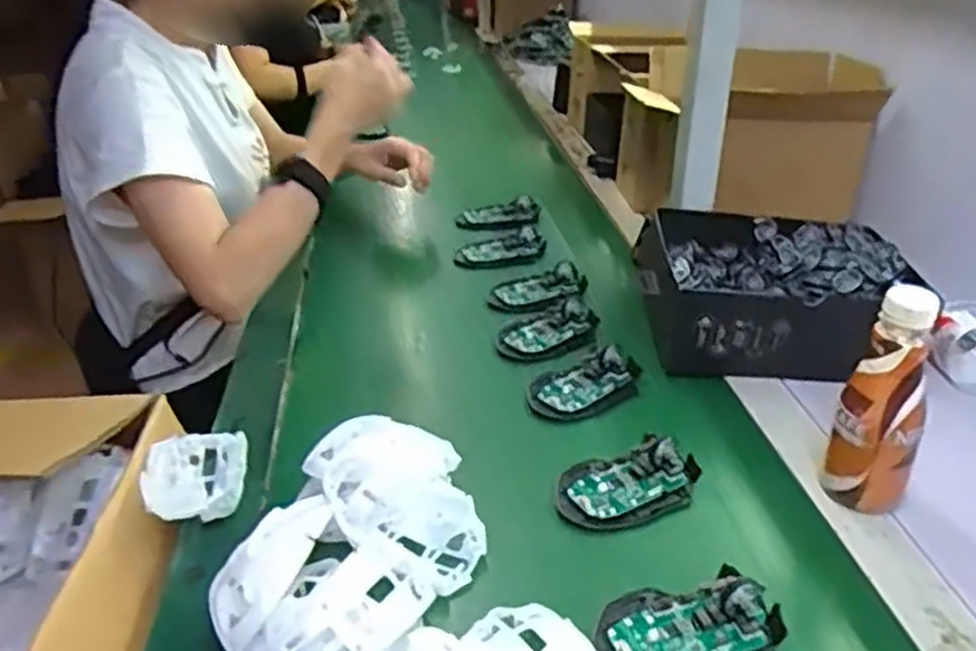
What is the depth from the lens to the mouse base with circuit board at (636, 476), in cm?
59.4
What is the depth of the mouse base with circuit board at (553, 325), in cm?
81.1
